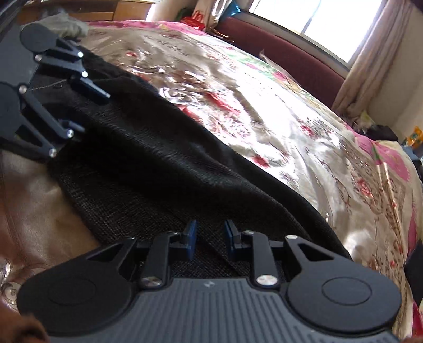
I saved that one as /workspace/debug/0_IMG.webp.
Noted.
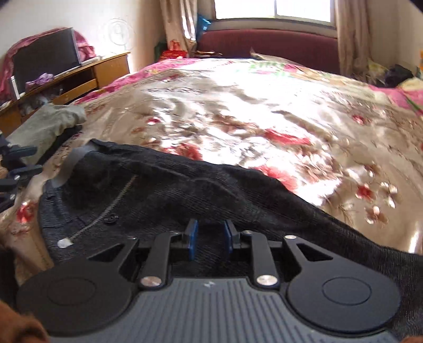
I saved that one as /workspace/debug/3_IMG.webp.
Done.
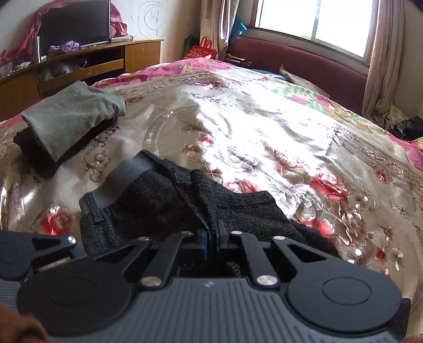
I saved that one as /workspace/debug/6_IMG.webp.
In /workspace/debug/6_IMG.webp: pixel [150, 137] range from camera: 0.395 m.
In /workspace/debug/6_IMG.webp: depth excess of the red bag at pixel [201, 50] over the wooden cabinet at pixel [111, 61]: 0.928 m.
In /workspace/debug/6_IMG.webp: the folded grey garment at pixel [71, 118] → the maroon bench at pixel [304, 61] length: 2.190 m.
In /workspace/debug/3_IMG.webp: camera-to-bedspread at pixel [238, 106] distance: 0.468 m.
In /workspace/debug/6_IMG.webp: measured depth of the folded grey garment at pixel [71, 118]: 0.312 m.
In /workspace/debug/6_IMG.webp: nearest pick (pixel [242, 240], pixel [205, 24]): Pixel [242, 240].
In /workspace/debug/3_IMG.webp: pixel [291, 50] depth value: 1.625 m.
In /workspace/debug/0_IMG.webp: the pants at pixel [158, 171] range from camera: 0.173 m.
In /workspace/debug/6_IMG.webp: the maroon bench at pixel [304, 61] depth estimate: 1.662 m.
